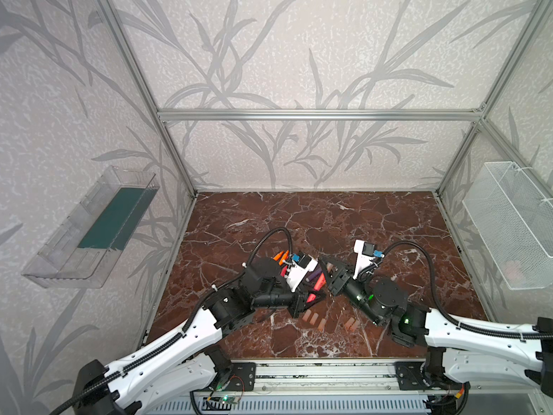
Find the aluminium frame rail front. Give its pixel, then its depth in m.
(273, 377), 0.766 m
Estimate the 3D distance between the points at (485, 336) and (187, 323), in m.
0.544
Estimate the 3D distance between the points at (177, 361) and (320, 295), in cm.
33.7
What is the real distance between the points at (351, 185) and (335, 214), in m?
0.205
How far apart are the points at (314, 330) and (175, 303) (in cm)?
48.6
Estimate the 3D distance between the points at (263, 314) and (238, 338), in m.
0.103
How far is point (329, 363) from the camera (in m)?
0.786
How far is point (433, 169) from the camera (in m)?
1.197
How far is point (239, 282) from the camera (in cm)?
57.1
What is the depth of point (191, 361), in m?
0.607
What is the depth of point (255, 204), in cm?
119.4
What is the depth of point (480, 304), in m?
0.901
